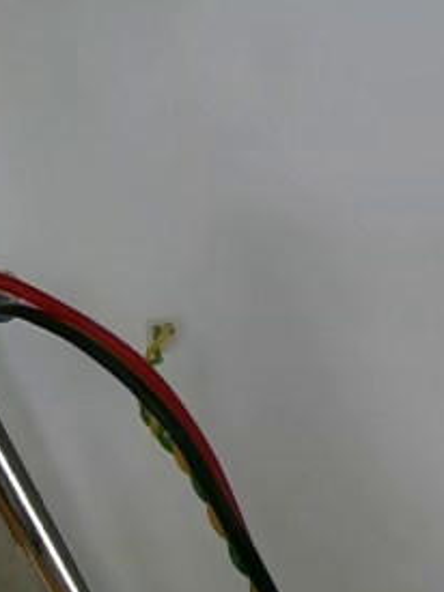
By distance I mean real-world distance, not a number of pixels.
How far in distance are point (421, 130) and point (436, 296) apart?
0.034 metres

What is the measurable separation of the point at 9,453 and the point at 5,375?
1.9cm

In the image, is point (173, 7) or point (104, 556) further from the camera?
point (104, 556)

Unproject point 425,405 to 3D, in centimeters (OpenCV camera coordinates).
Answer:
(4.4, 2.4, 18.0)

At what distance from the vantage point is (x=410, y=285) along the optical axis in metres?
0.170

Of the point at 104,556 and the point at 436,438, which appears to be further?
the point at 104,556

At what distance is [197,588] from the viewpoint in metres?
0.209

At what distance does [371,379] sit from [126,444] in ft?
0.190

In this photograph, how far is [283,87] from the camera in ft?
0.522

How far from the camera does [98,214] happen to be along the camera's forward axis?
175 millimetres

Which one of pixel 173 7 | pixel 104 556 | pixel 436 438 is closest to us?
pixel 173 7

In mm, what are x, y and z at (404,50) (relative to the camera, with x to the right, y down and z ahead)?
(33, -45, 153)

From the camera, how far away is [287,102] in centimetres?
16.0

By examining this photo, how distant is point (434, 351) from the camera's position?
0.175m

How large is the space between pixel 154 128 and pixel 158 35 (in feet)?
0.057

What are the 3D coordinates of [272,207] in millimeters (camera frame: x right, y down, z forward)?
(10, -17, 168)

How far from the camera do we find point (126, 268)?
178mm

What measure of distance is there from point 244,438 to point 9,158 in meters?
0.077

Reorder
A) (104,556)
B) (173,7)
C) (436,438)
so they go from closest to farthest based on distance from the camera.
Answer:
(173,7) → (436,438) → (104,556)

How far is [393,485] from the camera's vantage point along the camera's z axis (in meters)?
0.189

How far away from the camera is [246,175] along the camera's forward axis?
16.7cm

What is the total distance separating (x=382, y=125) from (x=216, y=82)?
0.032 meters
